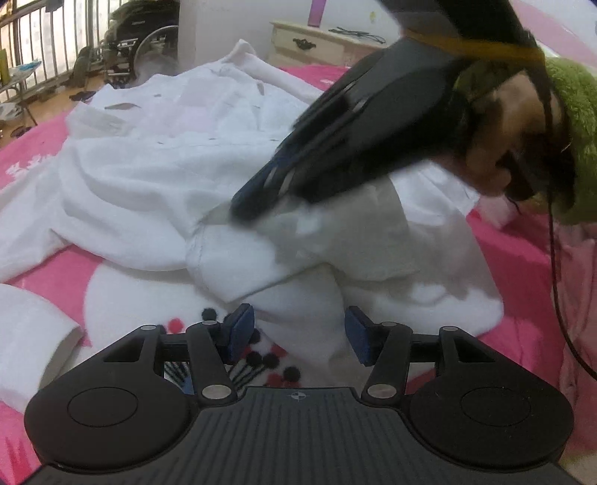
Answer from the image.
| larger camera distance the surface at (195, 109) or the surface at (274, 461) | The surface at (195, 109) |
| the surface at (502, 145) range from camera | 10.8 centimetres |
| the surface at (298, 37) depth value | 103.2 centimetres |
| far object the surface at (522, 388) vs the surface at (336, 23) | The surface at (336, 23) |
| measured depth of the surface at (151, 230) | 17.0 centimetres |
